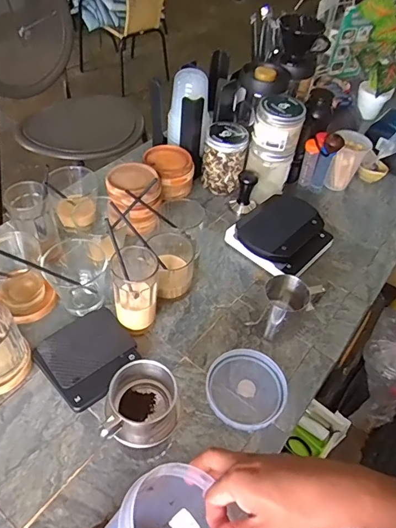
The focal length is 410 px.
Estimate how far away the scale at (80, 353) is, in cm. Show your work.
Edges: (53, 385), (125, 329)
Physical size ≈ 13.9 cm
Size in the image = √((125 − 53)² + (385 − 329)²) = 91 px
Distance = focal length × physical size ÷ size in the image = 410 × 13.9 ÷ 91 = 62.6 cm
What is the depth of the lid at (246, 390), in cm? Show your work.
Edges: (246, 348), (246, 432)
Physical size ≈ 12.5 cm
Size in the image = 432 − 348 = 84 px
Distance = focal length × physical size ÷ size in the image = 410 × 12.5 ÷ 84 = 61.0 cm
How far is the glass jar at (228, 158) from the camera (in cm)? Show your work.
Edges: (231, 122), (216, 195)
Physical size ≈ 16.5 cm
Size in the image = √((231 − 216)² + (195 − 122)²) = 75 px
Distance = focal length × physical size ÷ size in the image = 410 × 16.5 ÷ 75 = 90.2 cm
